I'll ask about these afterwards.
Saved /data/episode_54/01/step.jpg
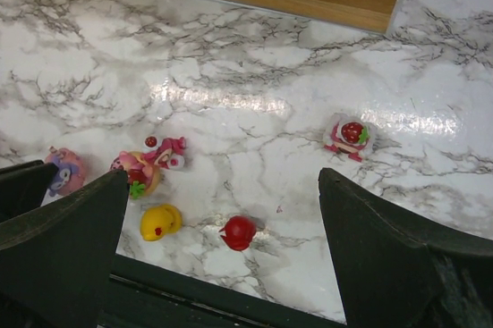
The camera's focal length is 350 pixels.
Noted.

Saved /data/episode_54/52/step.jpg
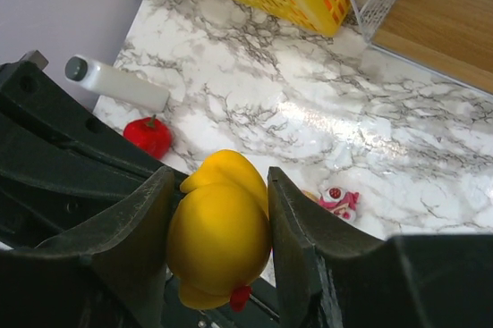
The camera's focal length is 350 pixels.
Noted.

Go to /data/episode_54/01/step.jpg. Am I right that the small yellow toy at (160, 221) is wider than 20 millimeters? yes
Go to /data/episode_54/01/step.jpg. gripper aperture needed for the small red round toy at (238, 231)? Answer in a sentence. From the image, the width of the small red round toy at (238, 231) is estimated at 33 millimeters.
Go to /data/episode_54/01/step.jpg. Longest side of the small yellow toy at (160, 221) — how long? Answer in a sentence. From one end to the other, the small yellow toy at (160, 221) is roughly 54 millimeters.
